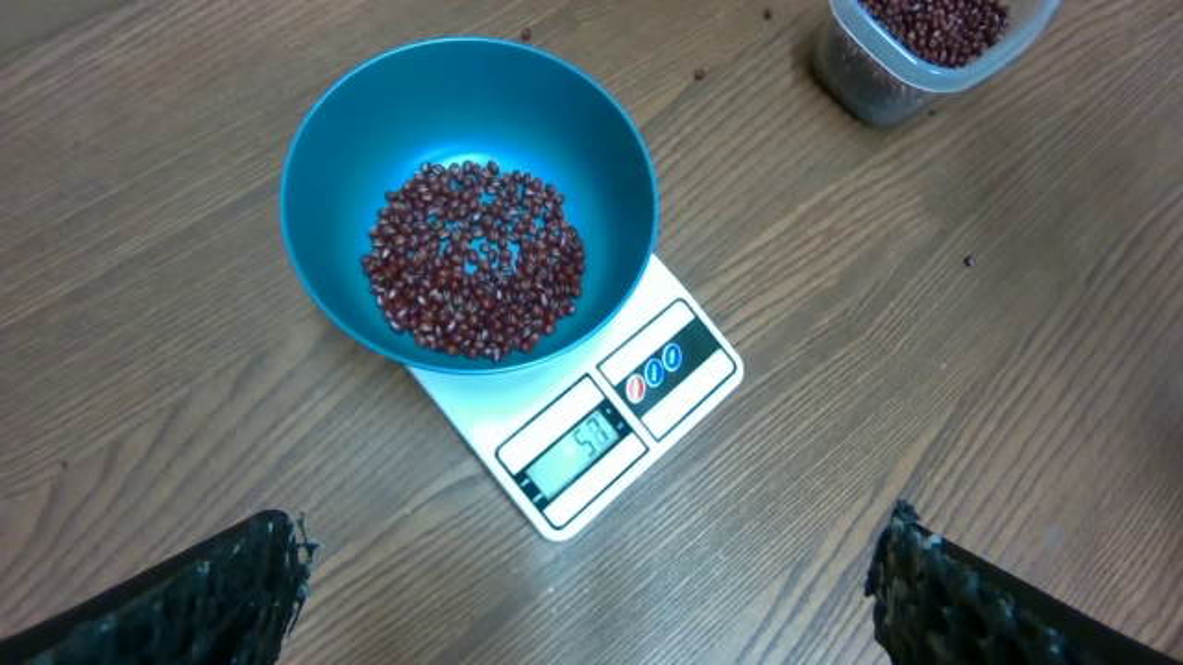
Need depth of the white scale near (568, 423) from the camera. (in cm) 32.8 centimetres
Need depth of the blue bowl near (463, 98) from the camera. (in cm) 31.4 centimetres
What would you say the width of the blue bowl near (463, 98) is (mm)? 165 millimetres
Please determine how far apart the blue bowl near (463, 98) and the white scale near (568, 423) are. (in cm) 18.1 centimetres
